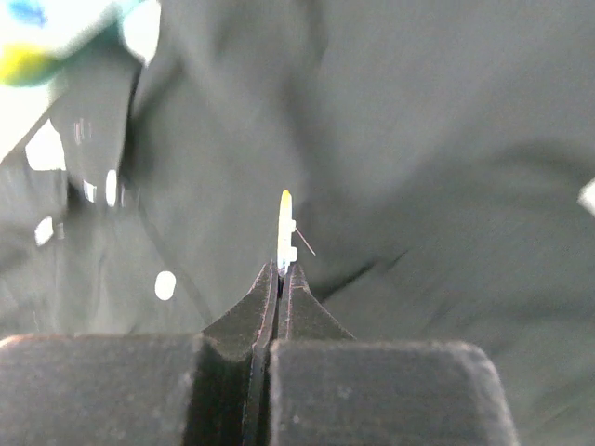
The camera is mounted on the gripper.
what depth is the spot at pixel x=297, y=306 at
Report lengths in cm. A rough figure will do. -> 10 cm
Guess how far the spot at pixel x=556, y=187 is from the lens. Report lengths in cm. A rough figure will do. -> 15 cm
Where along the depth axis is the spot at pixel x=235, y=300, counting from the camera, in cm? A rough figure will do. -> 21 cm
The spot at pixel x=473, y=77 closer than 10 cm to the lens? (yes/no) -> No
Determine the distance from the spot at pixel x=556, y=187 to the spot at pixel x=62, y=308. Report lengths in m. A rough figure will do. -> 0.30 m
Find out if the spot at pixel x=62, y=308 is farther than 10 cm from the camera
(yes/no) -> Yes
